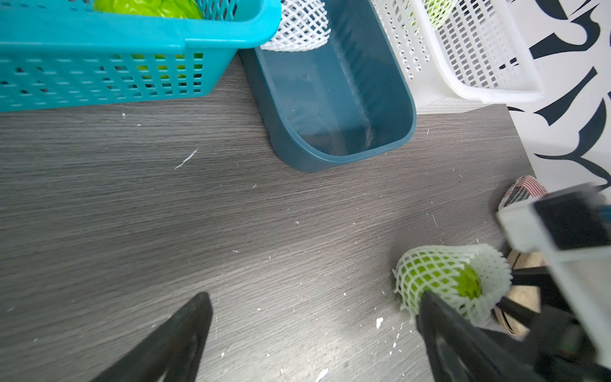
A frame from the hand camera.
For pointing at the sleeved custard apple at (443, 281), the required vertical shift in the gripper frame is down.
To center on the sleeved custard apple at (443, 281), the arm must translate right.
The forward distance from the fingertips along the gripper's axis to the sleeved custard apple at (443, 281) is 71 mm.
